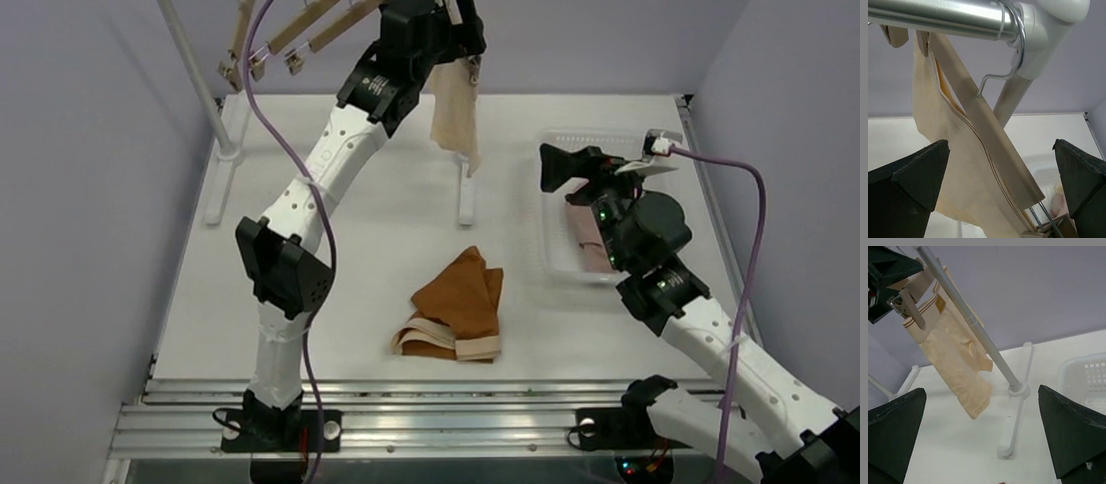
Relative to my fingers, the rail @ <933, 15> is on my left.
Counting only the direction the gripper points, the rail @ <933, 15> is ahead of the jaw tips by 0.4 in.
